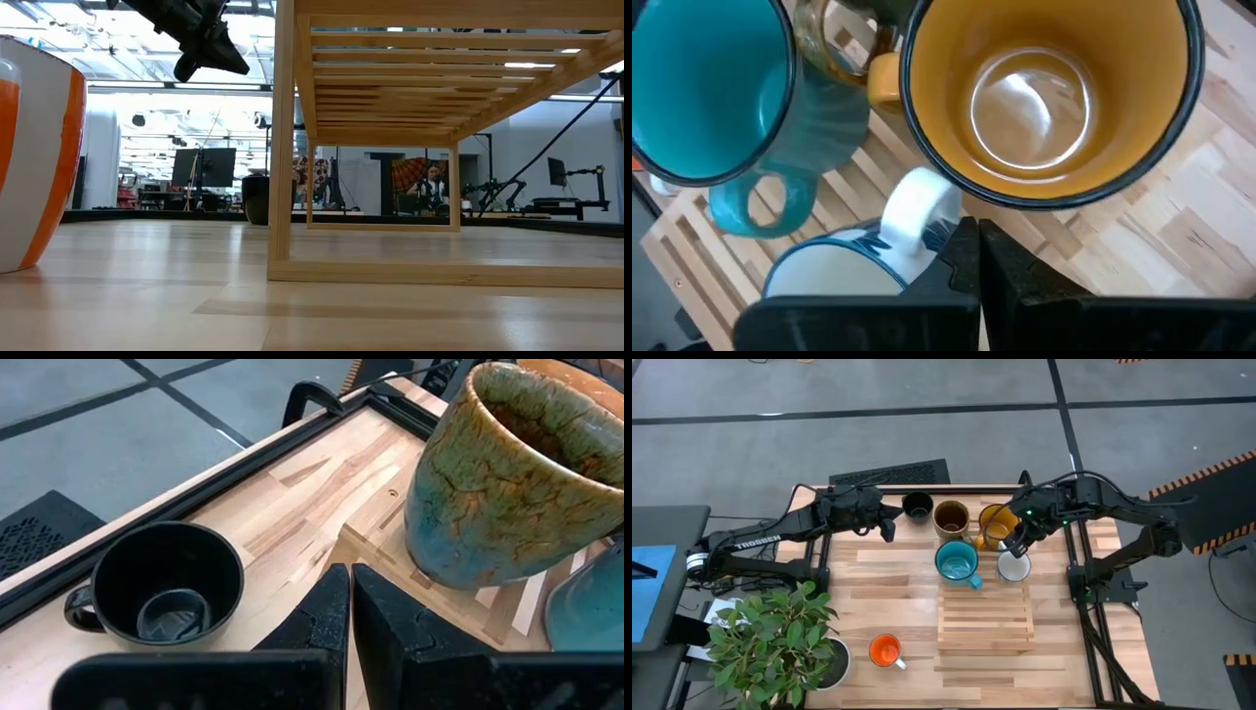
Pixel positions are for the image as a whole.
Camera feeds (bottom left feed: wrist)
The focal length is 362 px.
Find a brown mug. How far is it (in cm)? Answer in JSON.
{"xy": [520, 475], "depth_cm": 15.2}
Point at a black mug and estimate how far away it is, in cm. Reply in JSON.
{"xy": [162, 586], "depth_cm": 35.0}
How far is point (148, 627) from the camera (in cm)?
33.5
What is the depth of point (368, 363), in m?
2.981
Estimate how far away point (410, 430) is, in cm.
68.8
